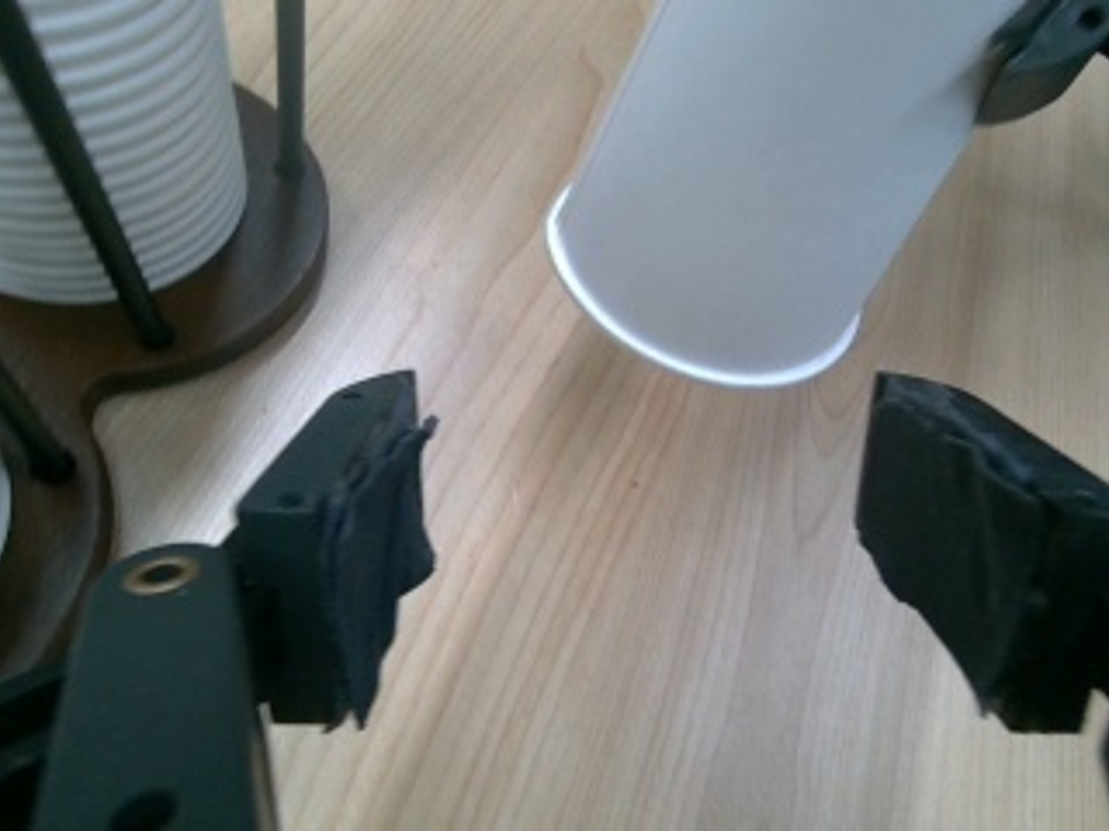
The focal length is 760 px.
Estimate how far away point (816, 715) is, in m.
0.19
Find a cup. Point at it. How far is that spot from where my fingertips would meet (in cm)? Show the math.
Where the fingertips would meet: pixel (635, 429), depth ≈ 11.2 cm
Cup: pixel (778, 171), depth ≈ 13.0 cm
Forward = object depth − fingertip depth = 13.0 − 11.2 = 1.8 cm
Right of the fingertips ≈ 2.6 cm
Down from the fingertips ≈ -4.4 cm
Distance = √(forward² + right² + down²) = √(1.8² + 2.6² + (-4.4)²) = 5.4 cm
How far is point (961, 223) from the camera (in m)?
0.30
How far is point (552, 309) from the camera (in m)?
0.23
